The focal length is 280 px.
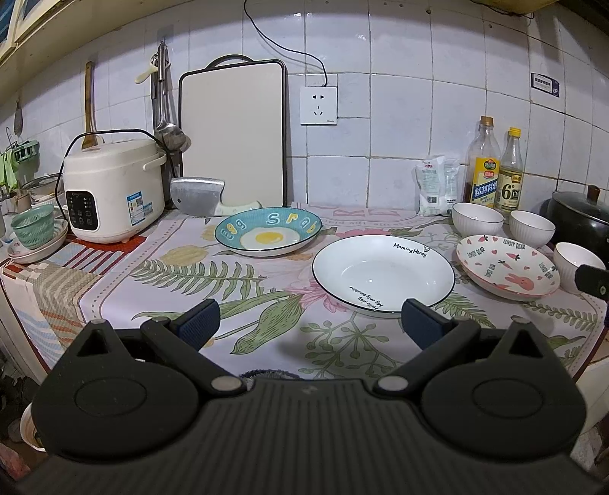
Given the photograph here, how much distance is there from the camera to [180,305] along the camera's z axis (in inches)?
14.19

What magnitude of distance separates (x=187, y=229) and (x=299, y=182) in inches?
11.63

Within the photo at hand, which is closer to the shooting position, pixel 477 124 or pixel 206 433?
pixel 206 433

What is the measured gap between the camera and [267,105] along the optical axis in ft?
1.979

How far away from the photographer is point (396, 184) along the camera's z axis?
67.8 centimetres

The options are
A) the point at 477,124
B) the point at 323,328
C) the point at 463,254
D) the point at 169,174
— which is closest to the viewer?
the point at 323,328

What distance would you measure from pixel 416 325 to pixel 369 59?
2.074 feet

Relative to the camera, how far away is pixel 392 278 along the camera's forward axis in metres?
0.402

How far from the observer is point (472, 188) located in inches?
23.62

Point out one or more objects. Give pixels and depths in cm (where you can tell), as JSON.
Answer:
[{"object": "leaf-patterned cloth", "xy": [213, 274], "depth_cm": 43.7}, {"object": "blue plate", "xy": [268, 231], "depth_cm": 56.6}, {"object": "white plate", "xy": [383, 274], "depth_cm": 41.3}, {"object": "leaning cutting board", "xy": [233, 133], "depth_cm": 63.0}, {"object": "rice cooker", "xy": [112, 190], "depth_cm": 48.0}, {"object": "green basket", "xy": [33, 225]}]

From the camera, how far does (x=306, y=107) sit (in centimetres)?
61.9

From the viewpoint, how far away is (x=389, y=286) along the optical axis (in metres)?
0.387

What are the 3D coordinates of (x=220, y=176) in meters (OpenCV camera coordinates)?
(-0.209, -0.142, 0.663)

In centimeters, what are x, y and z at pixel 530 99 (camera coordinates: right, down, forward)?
(60.4, -36.5, 52.2)

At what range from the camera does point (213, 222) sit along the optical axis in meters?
0.624

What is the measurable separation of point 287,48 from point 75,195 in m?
0.584

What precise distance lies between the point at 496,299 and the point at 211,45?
80.4cm

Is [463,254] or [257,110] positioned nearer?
[463,254]
